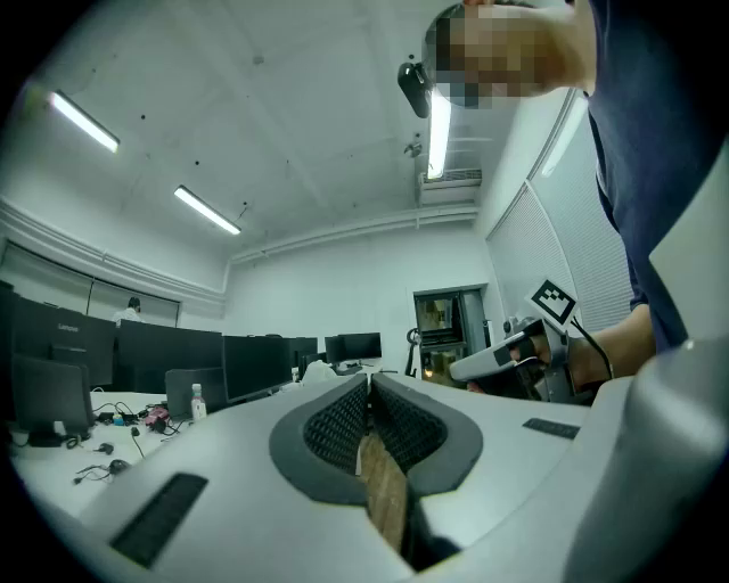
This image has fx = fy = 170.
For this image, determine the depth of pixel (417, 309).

Roughly 269 centimeters

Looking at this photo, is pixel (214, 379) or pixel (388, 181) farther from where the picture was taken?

Pixel (388, 181)

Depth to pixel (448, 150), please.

Roughly 171 centimeters

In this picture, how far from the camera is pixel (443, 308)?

Roughly 279 centimeters

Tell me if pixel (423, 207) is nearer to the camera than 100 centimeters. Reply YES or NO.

NO

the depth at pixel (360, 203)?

Roughly 283 centimeters

